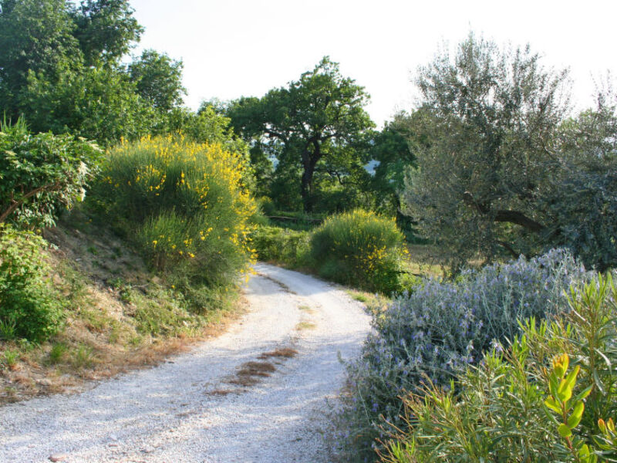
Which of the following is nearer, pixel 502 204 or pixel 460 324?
pixel 460 324

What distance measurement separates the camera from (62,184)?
6.84 m

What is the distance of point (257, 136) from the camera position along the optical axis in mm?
38688

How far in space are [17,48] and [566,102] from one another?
20.3 m

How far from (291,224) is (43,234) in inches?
1017

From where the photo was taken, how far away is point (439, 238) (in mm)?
8070

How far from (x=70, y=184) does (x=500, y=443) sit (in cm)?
731

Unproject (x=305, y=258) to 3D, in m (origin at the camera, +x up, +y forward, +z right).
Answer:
(-1.19, 18.72, -0.16)

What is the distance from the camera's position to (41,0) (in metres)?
17.5

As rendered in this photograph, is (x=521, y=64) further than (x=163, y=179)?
No

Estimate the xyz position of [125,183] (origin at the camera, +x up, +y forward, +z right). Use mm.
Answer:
(1092, 9477, -4150)

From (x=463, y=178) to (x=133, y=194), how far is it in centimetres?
710

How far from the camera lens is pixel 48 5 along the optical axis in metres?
17.5

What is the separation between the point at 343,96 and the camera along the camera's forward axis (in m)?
38.8

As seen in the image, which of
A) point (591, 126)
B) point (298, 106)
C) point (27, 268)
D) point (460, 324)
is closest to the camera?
point (460, 324)

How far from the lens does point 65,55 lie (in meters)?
18.2

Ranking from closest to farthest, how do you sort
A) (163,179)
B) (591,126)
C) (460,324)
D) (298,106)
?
(460,324), (591,126), (163,179), (298,106)

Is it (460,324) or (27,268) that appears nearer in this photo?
(460,324)

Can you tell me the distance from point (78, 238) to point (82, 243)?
0.17 meters

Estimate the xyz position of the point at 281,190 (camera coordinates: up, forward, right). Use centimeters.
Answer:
(388, 4009, -255)

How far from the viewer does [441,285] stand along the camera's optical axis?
4.43m

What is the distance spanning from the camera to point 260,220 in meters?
24.0

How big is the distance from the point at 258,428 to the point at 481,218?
5566 millimetres
